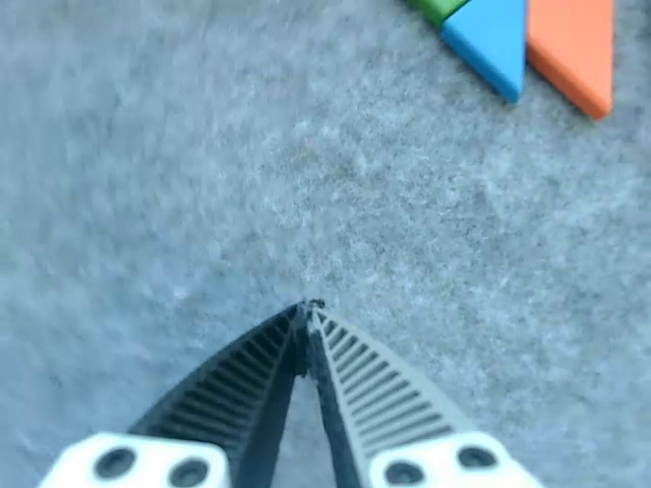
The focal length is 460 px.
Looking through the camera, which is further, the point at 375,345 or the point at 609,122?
the point at 609,122

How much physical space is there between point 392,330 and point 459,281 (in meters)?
0.024

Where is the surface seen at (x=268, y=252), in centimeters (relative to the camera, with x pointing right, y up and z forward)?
(-1.8, -0.2, 14.3)

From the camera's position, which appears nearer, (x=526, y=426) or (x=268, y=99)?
(x=526, y=426)

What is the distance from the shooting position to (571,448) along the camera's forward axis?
0.121 meters

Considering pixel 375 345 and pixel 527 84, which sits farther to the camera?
pixel 527 84

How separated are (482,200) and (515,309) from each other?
33 mm

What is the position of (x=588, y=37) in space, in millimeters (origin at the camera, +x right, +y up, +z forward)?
(75, 59, 131)

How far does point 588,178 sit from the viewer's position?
133 mm

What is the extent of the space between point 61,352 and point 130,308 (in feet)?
0.089

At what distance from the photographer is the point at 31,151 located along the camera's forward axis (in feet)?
0.530

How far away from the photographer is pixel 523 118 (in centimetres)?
13.9

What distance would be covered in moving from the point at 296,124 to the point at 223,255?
0.048m

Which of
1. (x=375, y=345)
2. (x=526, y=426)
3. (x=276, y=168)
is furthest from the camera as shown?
(x=276, y=168)

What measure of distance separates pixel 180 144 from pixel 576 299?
13.0cm

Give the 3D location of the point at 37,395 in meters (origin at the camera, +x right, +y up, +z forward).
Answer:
(-0.093, -0.049, 0.148)

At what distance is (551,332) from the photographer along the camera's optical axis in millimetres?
127

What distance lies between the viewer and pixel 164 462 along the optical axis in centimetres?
7.1

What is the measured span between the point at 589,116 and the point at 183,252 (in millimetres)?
130

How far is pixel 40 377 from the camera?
0.488 feet

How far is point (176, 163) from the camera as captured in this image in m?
0.153

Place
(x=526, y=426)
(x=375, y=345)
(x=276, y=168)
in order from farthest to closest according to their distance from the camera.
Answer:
(x=276, y=168)
(x=526, y=426)
(x=375, y=345)

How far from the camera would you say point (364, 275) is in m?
0.138
